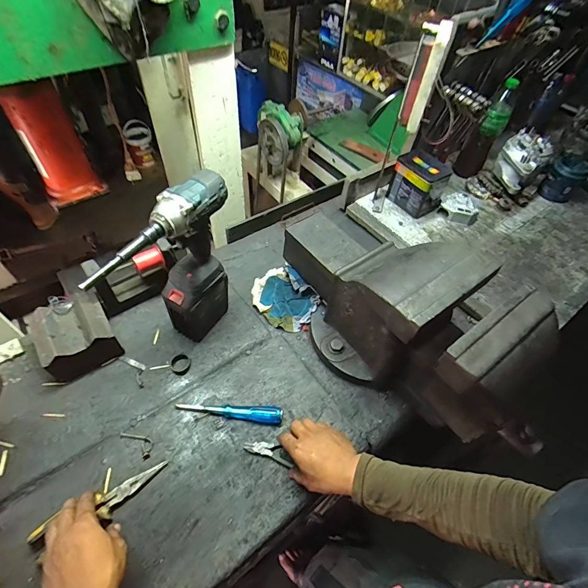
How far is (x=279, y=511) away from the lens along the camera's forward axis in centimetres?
55.7

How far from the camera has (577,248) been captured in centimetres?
92.7

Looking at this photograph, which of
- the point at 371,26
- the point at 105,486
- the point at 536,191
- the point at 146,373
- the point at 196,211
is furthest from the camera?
the point at 371,26

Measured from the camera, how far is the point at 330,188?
3.246 feet

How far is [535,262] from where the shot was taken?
90.6 centimetres

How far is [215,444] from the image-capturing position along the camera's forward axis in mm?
616

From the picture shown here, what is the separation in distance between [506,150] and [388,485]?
3.262 ft

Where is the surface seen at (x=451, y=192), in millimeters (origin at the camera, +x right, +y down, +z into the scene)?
(459, -295, 1004)

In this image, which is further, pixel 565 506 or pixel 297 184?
pixel 297 184

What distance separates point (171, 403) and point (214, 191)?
40.0 cm

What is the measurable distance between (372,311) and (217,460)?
14.65 inches

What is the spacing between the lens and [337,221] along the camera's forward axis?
1033 mm

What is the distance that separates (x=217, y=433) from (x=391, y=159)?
83.0cm

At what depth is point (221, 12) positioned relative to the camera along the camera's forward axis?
631mm

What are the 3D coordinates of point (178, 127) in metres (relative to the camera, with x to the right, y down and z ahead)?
(-0.351, -0.505, 1.048)

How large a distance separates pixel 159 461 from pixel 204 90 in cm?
72.6

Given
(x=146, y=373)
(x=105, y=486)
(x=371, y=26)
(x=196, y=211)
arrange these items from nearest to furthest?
(x=196, y=211), (x=105, y=486), (x=146, y=373), (x=371, y=26)

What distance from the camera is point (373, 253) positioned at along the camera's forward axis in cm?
65.5

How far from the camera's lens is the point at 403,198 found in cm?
98.1

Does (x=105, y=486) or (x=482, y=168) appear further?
(x=482, y=168)

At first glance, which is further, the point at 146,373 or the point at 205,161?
the point at 205,161

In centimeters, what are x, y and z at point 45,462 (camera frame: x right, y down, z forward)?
(-41.7, 28.2, 57.8)

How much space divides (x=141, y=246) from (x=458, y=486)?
50.2cm
